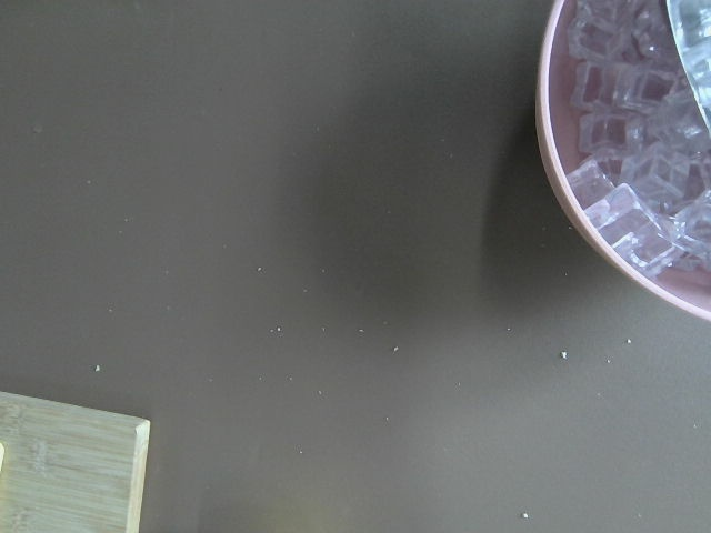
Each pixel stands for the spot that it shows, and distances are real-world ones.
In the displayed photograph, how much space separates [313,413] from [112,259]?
0.532 feet

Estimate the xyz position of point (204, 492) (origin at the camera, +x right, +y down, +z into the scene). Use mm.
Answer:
(-97, 145, 328)

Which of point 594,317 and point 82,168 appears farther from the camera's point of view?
point 82,168

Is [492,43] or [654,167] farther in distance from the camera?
[492,43]

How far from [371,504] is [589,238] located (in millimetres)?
208

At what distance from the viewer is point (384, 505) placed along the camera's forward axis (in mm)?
316

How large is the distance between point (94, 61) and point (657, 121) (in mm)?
327

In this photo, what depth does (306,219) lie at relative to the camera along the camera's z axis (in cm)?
31.6

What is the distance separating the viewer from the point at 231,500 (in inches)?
12.83

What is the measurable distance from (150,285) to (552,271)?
0.814ft

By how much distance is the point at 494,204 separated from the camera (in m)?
0.304

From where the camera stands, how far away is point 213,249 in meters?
0.323

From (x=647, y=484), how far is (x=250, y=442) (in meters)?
0.239

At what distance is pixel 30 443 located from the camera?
322mm

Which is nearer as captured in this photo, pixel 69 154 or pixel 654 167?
pixel 654 167

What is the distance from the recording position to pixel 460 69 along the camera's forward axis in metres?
0.304

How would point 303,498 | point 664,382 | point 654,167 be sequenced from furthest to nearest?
point 303,498
point 664,382
point 654,167

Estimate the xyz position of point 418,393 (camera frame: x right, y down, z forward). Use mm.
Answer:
(37, 78, 312)

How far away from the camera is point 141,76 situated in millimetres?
324

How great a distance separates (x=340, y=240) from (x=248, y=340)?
0.086 m

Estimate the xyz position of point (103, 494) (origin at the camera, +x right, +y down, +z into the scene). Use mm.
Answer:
(-157, 143, 318)

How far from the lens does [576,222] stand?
0.714ft

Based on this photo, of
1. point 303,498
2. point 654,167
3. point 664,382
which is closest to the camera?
point 654,167
